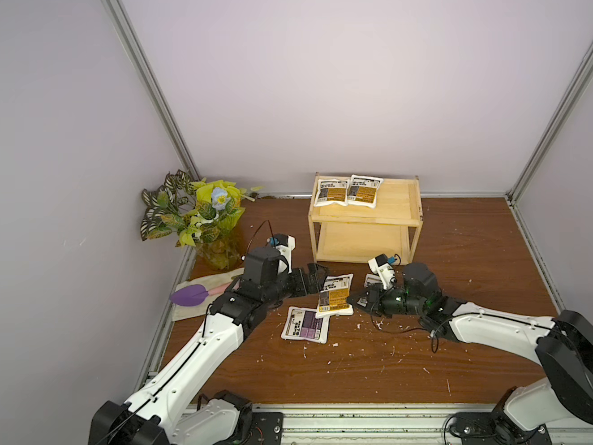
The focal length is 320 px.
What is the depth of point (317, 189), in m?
0.951
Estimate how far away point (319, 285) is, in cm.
72.1
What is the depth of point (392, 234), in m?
1.099
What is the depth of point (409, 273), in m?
0.680
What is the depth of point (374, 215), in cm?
89.7
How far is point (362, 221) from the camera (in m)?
0.889
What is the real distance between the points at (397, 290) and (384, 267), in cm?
6.8
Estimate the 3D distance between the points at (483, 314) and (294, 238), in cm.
42.8
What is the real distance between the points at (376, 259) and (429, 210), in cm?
48.8
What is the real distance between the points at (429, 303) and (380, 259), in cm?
17.8
